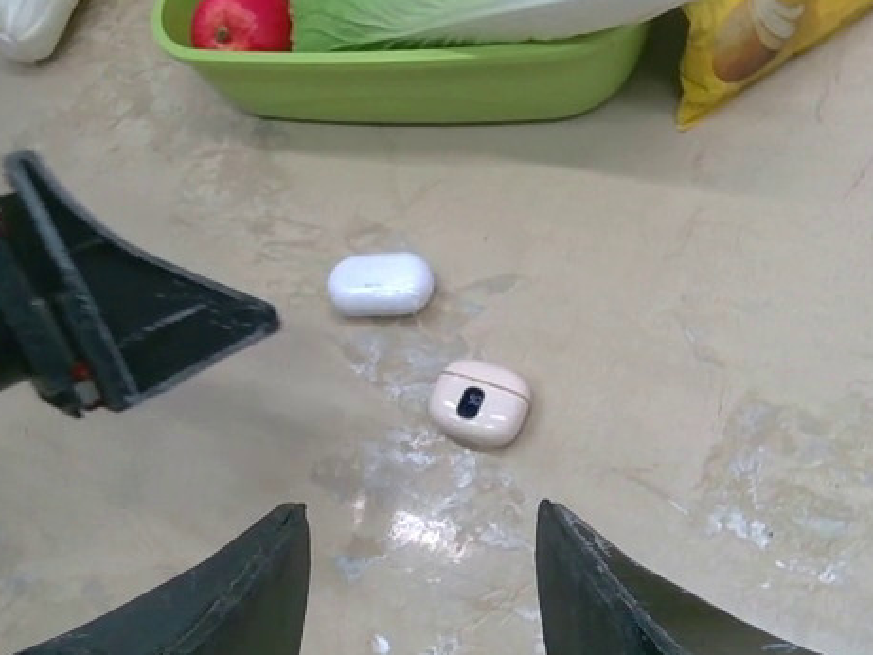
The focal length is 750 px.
Test item: indicate whether the white capsule is located left or right of the gripper. Answer: left
Project the fingertip-to-crisp bag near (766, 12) vector onto the approach axis: how long is it, in inches? Digits only. Answer: 14.6
How much does the wrist need to advance for the fingertips to be even with the white capsule, in inches? Digits only. Answer: 10.7
Work out how far left or right the crisp bag is from the claw. Answer in inches. Digits only. Count left as positive. Answer: -7.7
